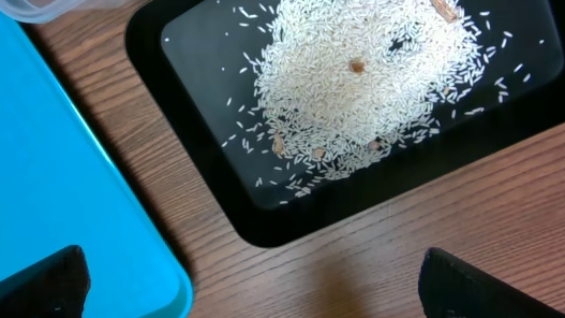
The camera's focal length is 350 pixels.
Can you tell me the distance from the gripper's fingers to the black tray at [556, 98] (inches)? -> About 10.9 inches
